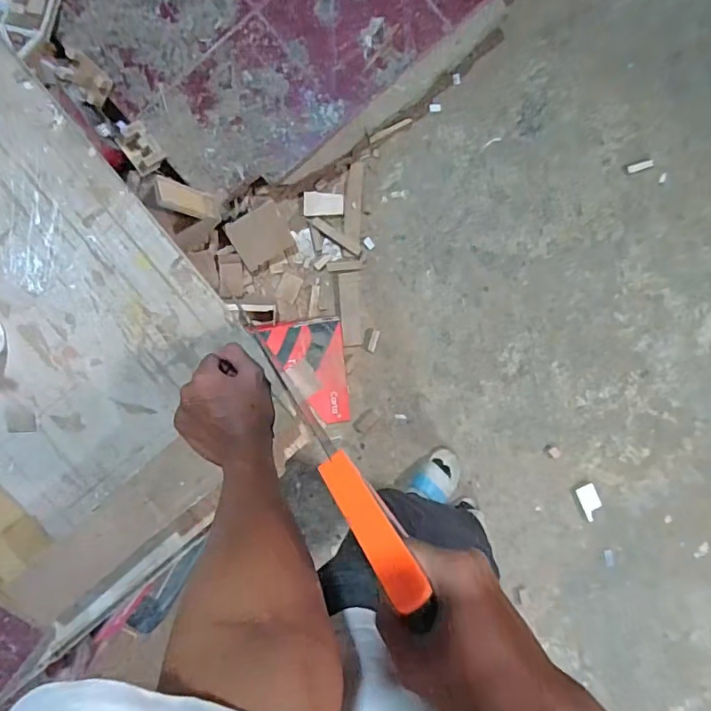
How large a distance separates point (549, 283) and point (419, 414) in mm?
467

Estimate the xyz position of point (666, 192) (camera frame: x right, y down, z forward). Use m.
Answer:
(0.773, -0.406, 1.254)

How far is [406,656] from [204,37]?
1202mm

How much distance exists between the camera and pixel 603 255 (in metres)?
1.268

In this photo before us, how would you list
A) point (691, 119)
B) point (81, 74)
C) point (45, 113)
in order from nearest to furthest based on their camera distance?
point (45, 113), point (81, 74), point (691, 119)

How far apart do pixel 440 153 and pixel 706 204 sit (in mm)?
680

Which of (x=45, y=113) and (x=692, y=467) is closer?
(x=45, y=113)

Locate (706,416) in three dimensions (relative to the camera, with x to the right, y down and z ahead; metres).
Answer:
(0.915, 0.159, 1.315)

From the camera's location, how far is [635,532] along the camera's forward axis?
4.361 feet

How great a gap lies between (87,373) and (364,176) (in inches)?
33.95

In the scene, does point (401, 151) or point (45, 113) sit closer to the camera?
point (45, 113)

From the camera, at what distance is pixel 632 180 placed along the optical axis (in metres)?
1.249

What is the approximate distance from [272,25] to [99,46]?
1.196 feet

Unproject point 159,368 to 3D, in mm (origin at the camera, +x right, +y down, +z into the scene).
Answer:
(-217, 14, 559)

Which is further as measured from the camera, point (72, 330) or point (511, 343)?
point (511, 343)

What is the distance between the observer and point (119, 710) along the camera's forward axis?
0.512 feet

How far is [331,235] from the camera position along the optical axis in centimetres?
122.5

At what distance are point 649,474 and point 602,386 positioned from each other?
0.879 ft

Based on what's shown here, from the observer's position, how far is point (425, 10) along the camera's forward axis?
1.076 meters

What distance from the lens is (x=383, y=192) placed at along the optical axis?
1.225m

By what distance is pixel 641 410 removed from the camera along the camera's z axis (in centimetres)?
131.0

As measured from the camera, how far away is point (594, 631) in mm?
1347

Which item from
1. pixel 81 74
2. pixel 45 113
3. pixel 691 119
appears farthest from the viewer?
pixel 691 119
